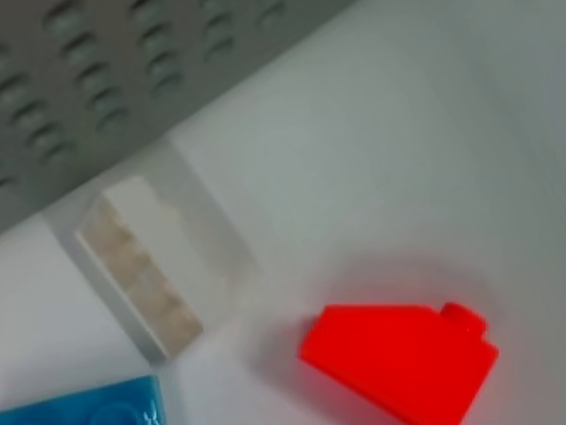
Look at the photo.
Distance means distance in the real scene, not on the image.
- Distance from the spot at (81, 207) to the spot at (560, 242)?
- around 9.3 centimetres
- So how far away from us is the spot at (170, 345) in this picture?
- around 18.4 centimetres
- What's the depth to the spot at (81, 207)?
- around 19.7 centimetres
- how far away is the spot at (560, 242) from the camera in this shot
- around 19.8 centimetres
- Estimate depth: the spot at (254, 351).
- around 19.3 centimetres
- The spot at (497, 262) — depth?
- around 19.7 centimetres
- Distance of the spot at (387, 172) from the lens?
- around 20.0 centimetres
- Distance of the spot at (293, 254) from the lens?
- around 19.7 centimetres
